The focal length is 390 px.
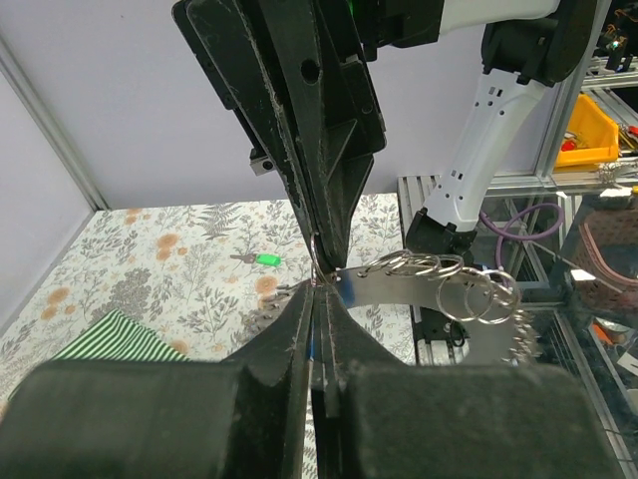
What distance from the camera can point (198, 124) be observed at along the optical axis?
80.2 cm

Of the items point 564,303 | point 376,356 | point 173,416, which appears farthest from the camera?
point 564,303

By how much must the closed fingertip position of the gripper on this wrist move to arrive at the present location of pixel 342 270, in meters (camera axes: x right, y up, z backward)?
(0.013, 0.008, -0.015)

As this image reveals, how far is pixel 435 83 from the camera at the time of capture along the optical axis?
2.358ft

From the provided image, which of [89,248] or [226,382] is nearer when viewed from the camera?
[226,382]

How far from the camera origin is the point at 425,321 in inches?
22.85

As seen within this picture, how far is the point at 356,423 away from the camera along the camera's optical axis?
1.24 inches

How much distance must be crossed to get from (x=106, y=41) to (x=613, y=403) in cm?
134.1

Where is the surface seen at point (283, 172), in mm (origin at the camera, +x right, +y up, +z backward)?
(-16, 30, -160)

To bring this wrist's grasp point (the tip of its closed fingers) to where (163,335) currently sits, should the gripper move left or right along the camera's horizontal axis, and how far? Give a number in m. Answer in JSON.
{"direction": "left", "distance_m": 0.253}

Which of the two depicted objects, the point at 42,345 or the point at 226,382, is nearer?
the point at 226,382

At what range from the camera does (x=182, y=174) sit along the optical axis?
2.922 ft

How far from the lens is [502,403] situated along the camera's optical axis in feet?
0.103

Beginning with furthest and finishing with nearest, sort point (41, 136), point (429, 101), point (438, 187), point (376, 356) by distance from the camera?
point (41, 136) → point (429, 101) → point (438, 187) → point (376, 356)

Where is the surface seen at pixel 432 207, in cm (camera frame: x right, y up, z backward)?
(15.0, 5.1, -52.6)

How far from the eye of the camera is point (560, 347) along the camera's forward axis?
103.4 cm

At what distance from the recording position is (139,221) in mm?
869

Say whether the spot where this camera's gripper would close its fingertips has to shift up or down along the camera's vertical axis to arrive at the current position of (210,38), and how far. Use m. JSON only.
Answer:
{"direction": "up", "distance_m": 0.103}

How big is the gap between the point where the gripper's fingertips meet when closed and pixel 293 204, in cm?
3.8

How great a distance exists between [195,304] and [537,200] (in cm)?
71.3

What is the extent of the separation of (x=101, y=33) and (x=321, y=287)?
2.585 feet

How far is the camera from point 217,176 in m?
0.889

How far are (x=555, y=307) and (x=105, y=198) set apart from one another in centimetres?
125.7

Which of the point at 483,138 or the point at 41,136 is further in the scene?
the point at 41,136

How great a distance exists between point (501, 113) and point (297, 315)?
0.442m

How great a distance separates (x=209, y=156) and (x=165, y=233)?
0.192m

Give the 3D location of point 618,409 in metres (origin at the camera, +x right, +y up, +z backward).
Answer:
(0.701, -0.389, -0.903)
